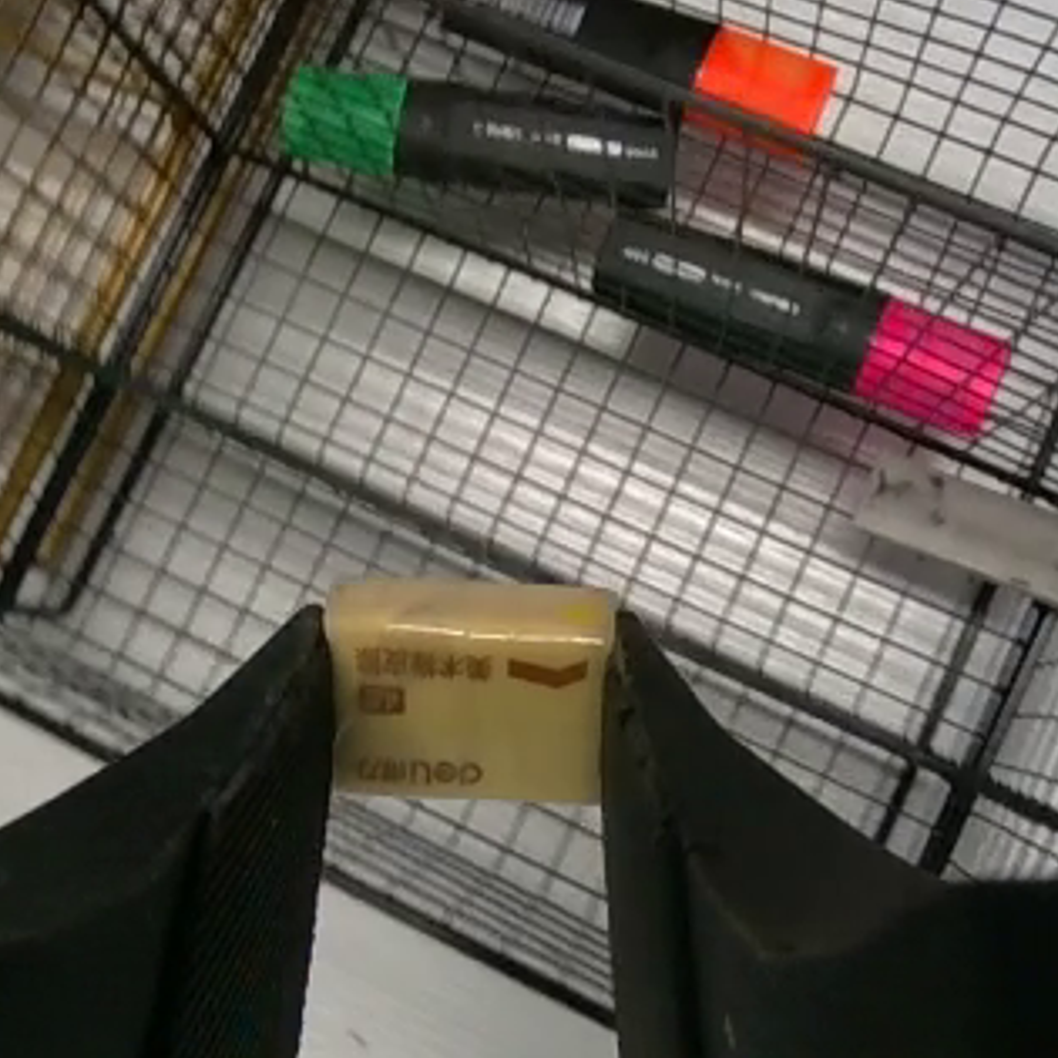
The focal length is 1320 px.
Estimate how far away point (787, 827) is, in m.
0.088
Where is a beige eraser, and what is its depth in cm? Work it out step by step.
Pixel: (465, 680)
Edges: (464, 798), (471, 583)
Size in pixels = sqrt((471 - 464)**2 + (798 - 583)**2) = 215 px
Actual size ~ 2.4 cm
Depth = focal length * actual size / size in pixels = 1320 * 2.4 / 215 = 14.7 cm
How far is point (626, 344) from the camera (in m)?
0.383
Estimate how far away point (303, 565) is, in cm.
39.1
